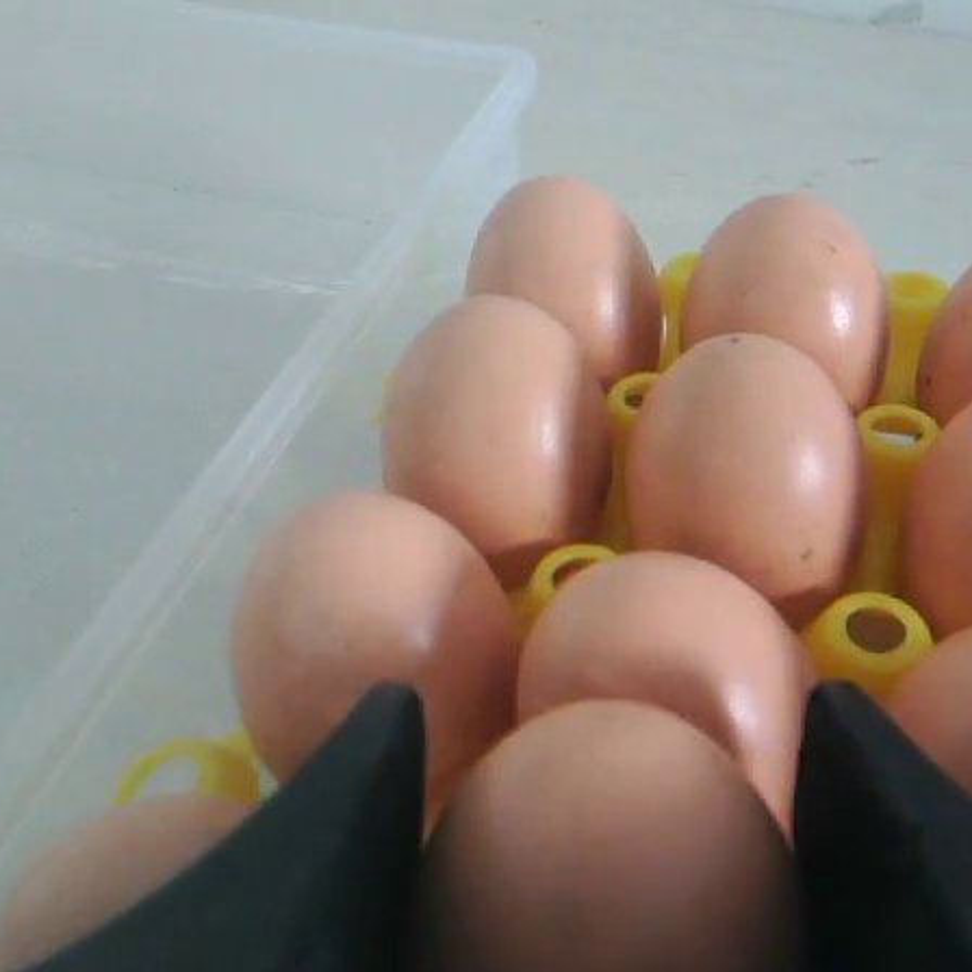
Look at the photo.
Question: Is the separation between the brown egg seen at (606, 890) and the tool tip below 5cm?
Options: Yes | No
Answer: Yes

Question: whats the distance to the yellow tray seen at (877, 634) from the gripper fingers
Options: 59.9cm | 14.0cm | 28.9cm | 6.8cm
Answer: 6.8cm

